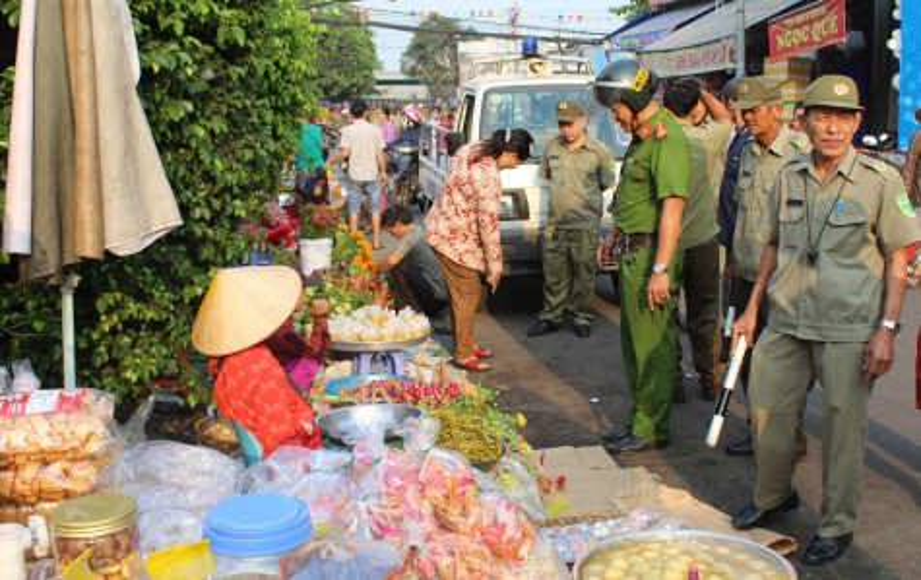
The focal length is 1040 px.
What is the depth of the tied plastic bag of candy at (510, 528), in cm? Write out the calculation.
Opposite edges: (506, 498), (506, 560)
Real size ≈ 22.1 cm
Apparent size = 560 - 498 = 62 px
Depth = focal length · real size / apparent size = 1040 · 22.1 / 62 = 370.7 cm
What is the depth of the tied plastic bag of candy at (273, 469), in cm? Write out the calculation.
Opposite edges: (245, 469), (311, 470)
Real size ≈ 25.1 cm
Apparent size = √((311 - 245)² + (470 - 469)²) = 66 px
Depth = focal length · real size / apparent size = 1040 · 25.1 / 66 = 395.5 cm
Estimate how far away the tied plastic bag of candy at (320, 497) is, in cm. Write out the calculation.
Opposite edges: (322, 449), (322, 536)
Real size ≈ 31.6 cm
Apparent size = 536 - 449 = 87 px
Depth = focal length · real size / apparent size = 1040 · 31.6 / 87 = 377.7 cm
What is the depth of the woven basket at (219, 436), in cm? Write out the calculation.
Opposite edges: (194, 427), (239, 444)
Real size ≈ 24.2 cm
Apparent size = √((239 - 194)² + (444 - 427)²) = 48 px
Depth = focal length · real size / apparent size = 1040 · 24.2 / 48 = 524.3 cm
